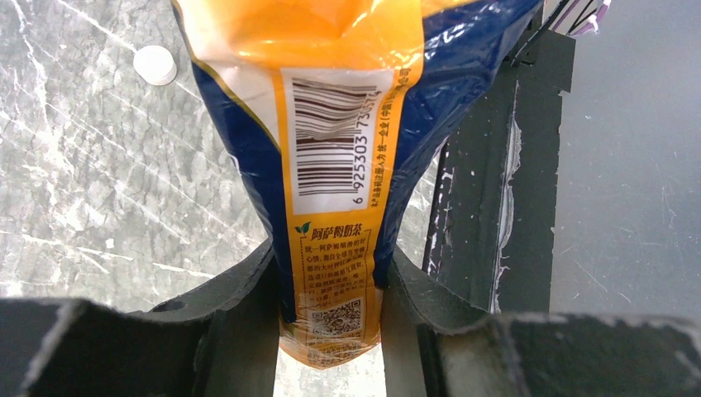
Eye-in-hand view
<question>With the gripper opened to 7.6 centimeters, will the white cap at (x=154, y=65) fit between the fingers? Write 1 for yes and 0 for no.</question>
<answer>1</answer>
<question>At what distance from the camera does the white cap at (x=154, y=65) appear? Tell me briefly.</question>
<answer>About 30.1 centimeters.</answer>
